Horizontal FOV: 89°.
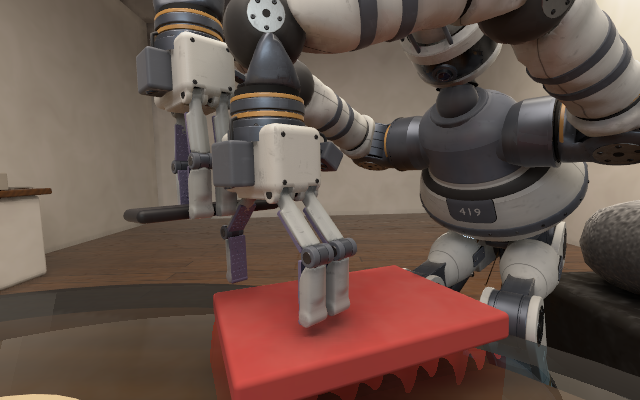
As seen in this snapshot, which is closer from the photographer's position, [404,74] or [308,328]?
[308,328]

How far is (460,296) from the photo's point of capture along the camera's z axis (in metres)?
0.30

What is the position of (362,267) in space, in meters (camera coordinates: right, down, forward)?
(0.272, 0.432, 2.092)

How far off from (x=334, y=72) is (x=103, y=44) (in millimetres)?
2722

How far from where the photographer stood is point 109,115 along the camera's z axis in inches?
142.04

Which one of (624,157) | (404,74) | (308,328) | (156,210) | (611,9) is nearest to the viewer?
(308,328)

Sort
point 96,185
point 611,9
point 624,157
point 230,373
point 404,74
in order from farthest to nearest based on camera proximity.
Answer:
point 404,74 > point 96,185 > point 611,9 > point 624,157 > point 230,373

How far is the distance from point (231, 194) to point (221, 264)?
2.08 metres

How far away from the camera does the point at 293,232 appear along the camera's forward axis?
9.28 inches

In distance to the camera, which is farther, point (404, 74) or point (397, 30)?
point (404, 74)

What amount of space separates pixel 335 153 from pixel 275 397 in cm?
21.6

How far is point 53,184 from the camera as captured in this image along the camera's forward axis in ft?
9.27

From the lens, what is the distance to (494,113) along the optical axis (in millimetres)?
550

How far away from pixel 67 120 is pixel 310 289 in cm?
369.8

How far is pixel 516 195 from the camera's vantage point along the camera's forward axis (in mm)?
603

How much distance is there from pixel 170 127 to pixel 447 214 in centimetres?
463.6

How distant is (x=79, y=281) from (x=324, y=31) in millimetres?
2315

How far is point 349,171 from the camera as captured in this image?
4613mm

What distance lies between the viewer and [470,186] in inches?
24.95

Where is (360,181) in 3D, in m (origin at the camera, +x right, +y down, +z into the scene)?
(0.573, -0.262, 4.624)

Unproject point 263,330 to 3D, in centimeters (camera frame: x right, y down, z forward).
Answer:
(-4.3, 9.8, 24.6)

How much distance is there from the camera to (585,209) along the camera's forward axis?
7.917 feet

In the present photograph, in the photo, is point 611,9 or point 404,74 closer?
point 611,9
